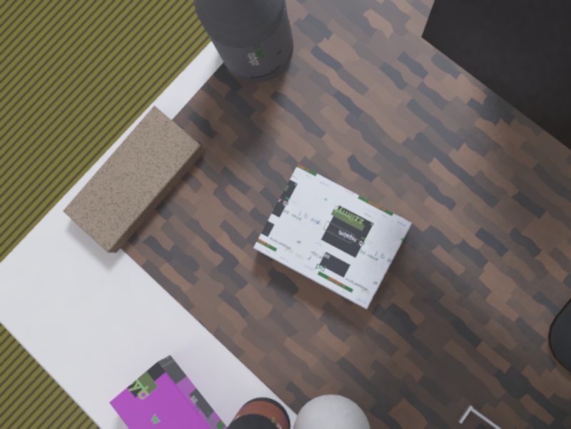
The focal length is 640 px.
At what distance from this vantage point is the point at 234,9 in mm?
398

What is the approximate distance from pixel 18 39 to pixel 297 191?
1.271 metres

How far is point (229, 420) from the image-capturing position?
1.628 feet

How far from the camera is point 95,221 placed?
0.496 m

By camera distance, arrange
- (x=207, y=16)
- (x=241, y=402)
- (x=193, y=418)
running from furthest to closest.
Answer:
(x=241, y=402) → (x=193, y=418) → (x=207, y=16)

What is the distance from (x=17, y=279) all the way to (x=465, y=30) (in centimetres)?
39.8

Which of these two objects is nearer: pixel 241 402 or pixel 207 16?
pixel 207 16

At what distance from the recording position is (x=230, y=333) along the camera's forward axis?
50.1 centimetres

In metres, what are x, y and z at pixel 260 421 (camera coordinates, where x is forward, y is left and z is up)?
(0.426, 0.016, -0.138)

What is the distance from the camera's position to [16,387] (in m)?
1.437

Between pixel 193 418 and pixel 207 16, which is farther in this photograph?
pixel 193 418

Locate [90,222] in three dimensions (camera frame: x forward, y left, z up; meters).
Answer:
(0.496, 0.152, -0.006)

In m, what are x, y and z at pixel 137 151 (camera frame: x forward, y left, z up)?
(0.497, 0.116, 0.049)

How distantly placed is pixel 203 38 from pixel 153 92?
0.169 m

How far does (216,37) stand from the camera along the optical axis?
0.424 m

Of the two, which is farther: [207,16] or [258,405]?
[258,405]

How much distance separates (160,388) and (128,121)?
3.572ft

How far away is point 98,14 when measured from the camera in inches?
58.64

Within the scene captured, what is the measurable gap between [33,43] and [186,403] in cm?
127.8

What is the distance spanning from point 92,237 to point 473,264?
29.6cm

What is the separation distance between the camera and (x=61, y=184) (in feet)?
4.806

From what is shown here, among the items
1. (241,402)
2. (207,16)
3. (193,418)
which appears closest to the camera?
(207,16)

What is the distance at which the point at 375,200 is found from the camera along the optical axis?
1.639 ft
